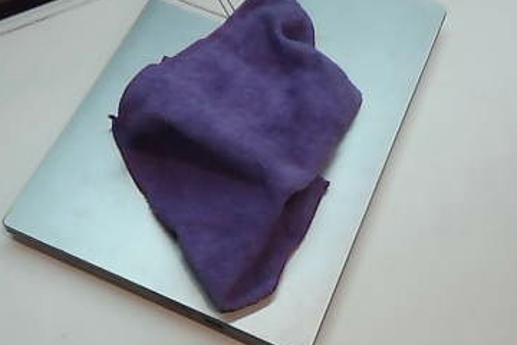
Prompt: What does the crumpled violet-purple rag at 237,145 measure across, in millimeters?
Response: I'd put it at 174 millimeters.

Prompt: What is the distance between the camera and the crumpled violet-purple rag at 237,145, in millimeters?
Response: Depth: 407 millimeters.

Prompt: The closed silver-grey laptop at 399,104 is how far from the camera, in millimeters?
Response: Maybe 498 millimeters.

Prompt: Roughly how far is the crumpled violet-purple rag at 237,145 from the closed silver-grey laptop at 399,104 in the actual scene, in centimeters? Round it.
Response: About 16 centimeters apart.

